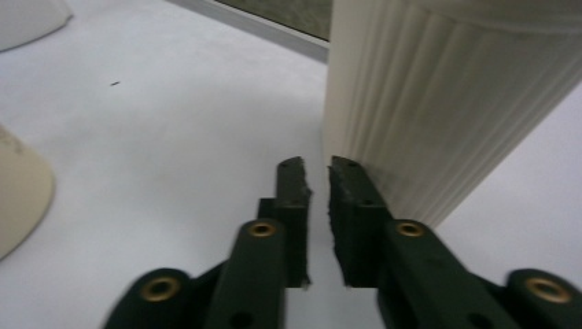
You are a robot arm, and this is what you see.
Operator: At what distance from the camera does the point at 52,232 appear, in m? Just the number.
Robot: 0.152
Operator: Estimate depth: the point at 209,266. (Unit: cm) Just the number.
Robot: 14.0
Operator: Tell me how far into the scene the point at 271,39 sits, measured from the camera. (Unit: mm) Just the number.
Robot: 242
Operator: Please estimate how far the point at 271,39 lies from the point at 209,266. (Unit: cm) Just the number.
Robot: 18.3
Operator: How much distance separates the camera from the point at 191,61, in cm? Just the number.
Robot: 22.9
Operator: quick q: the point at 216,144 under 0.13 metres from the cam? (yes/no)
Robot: no
